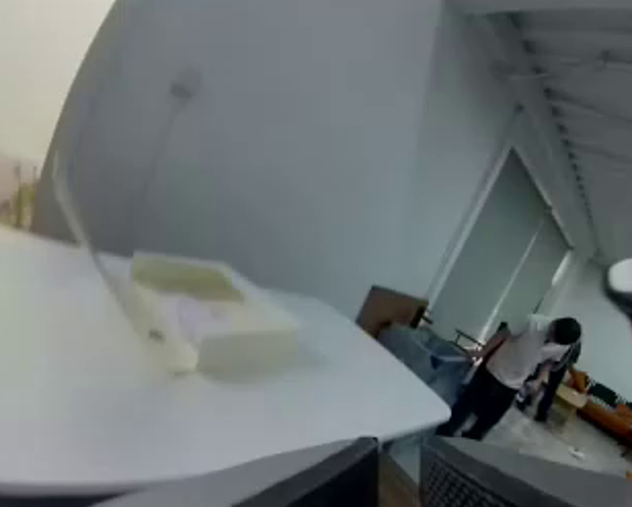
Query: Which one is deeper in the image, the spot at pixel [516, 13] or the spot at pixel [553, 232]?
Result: The spot at pixel [553, 232].
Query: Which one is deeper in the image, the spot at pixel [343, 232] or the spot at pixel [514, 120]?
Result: The spot at pixel [514, 120].
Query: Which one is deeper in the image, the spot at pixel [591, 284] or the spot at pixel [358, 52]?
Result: The spot at pixel [591, 284].
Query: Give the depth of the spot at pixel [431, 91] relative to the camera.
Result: ~5.1 feet.
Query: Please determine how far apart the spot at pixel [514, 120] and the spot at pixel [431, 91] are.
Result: ~2.9 feet.
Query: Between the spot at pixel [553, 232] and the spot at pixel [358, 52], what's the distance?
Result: ~10.0 feet.
